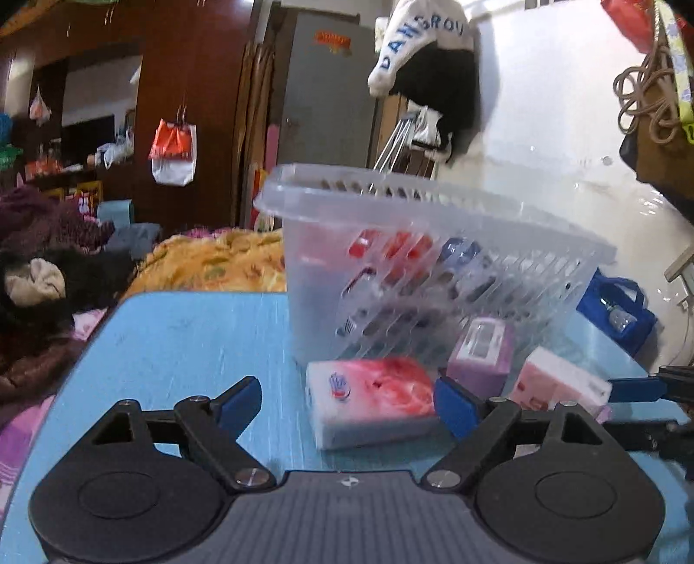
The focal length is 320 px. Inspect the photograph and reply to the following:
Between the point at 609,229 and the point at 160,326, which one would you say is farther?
the point at 609,229

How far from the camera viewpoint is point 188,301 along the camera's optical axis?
288 mm

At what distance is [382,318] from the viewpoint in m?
0.196

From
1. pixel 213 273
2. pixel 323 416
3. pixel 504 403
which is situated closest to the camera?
pixel 504 403

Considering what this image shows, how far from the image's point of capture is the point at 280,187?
15.3 cm

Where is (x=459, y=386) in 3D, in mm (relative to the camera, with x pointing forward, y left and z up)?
(123, -46, -32)

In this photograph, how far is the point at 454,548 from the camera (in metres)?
0.037

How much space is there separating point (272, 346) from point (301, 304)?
0.070m

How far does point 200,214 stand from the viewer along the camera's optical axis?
2076mm

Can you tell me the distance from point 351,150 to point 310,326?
2.579 metres

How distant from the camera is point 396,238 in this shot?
0.165 metres

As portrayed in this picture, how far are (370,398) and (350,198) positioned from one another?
103 millimetres

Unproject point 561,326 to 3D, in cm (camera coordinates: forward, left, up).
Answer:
(23.8, -18.8, -1.6)

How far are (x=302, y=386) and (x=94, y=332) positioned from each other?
2.511ft

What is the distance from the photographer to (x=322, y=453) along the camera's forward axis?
0.167 meters

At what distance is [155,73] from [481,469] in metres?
2.557

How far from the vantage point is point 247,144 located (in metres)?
2.153

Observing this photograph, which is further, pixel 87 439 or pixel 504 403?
pixel 504 403

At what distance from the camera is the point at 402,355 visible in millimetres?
216

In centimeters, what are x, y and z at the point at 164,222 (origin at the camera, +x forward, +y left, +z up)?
(202.0, 132.3, 61.9)

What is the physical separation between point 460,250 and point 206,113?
7.465 feet

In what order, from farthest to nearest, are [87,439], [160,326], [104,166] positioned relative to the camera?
[104,166] → [160,326] → [87,439]

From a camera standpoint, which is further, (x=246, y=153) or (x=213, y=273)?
(x=246, y=153)
